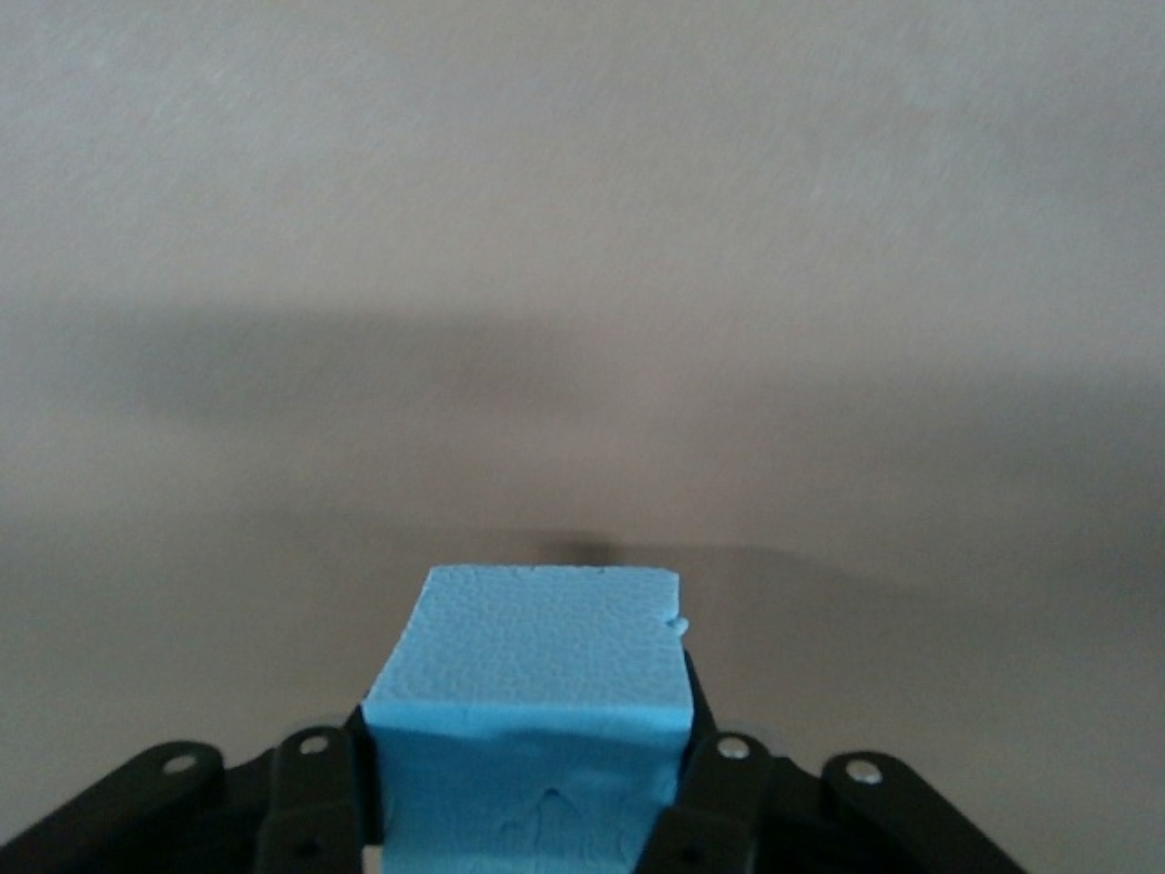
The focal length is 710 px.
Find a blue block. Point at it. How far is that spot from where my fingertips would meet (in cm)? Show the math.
Where the fingertips would meet: pixel (543, 711), depth ≈ 16.4 cm
Blue block: pixel (528, 709), depth ≈ 11.9 cm
Ahead = object depth − fingertip depth = 11.9 − 16.4 = -4.5 cm
Right of the fingertips ≈ 0.0 cm
Down from the fingertips ≈ -1.7 cm
Distance = √(ahead² + right² + down²) = √((-4.5)² + 0.0² + (-1.7)²) = 4.8 cm
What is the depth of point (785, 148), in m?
0.172
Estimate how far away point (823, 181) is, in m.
0.174
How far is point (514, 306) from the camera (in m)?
0.185
